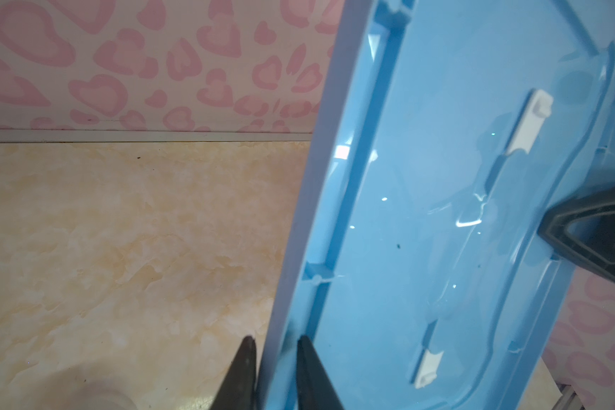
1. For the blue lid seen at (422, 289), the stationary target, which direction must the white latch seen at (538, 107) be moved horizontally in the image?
Left.
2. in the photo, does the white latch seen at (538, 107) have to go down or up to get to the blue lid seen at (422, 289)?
Down.
